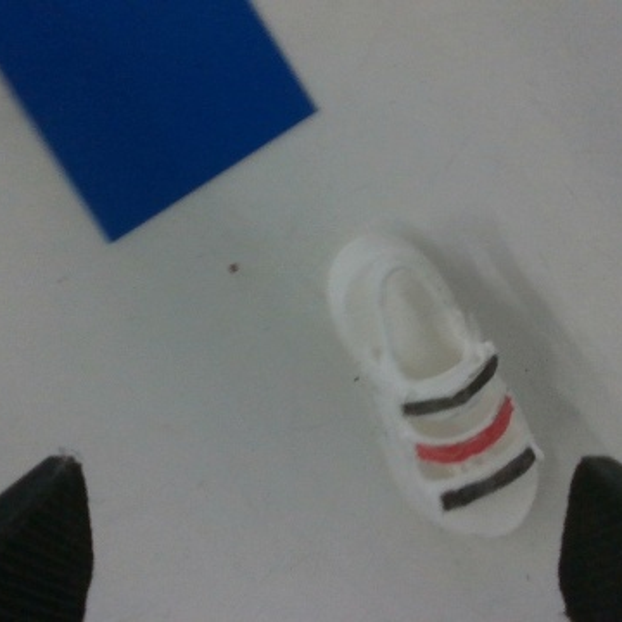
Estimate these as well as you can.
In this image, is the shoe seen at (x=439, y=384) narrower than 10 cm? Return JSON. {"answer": true}
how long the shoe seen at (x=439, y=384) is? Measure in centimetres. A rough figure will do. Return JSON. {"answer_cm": 13}
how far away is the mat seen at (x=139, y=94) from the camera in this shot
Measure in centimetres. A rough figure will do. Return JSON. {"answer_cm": 32}
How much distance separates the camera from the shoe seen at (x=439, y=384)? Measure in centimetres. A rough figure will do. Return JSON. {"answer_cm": 28}
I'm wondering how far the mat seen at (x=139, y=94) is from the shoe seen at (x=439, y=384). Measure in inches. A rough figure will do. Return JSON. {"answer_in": 7}
